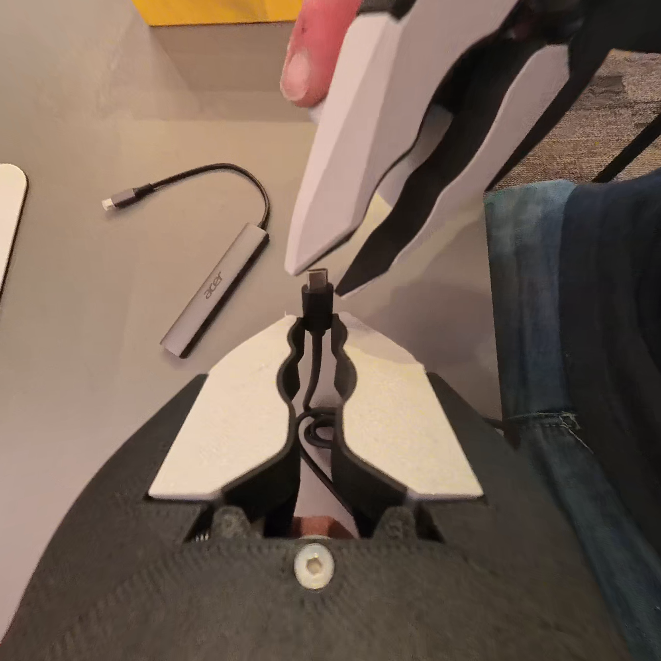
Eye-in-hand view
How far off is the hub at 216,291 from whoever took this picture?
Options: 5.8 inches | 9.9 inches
9.9 inches
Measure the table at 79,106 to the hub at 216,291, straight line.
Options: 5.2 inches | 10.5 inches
10.5 inches
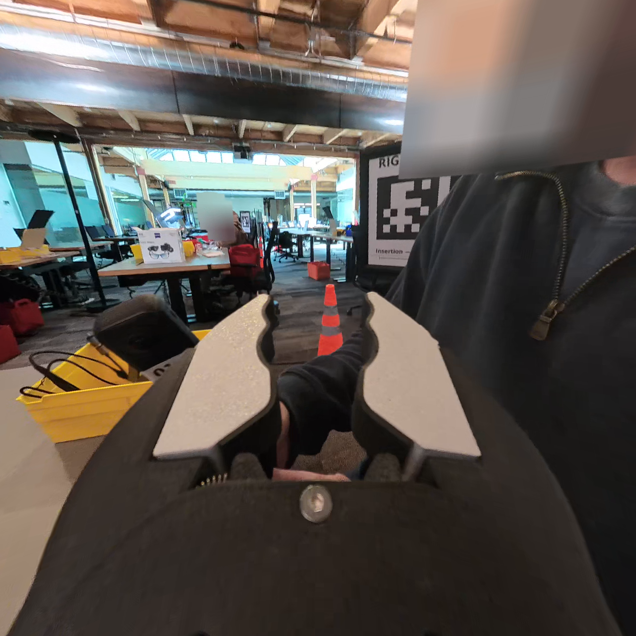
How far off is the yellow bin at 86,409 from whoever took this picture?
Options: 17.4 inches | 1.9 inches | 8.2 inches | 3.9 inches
17.4 inches
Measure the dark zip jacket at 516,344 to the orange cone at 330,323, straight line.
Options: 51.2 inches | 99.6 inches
51.2 inches
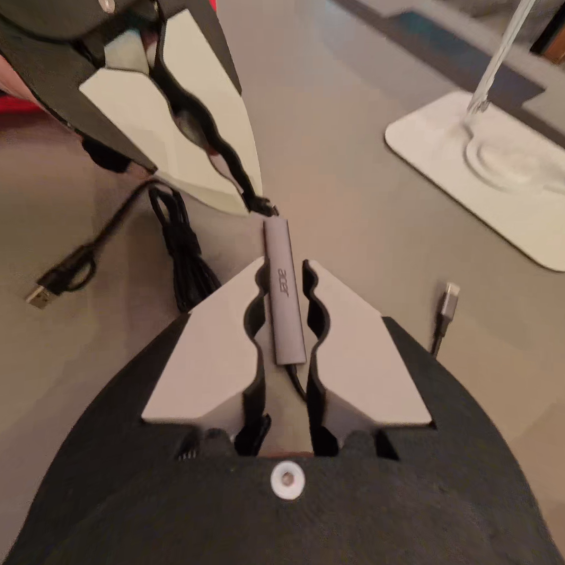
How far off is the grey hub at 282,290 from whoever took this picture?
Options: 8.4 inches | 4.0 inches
8.4 inches
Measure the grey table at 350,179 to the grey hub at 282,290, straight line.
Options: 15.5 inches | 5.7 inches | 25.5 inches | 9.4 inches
5.7 inches
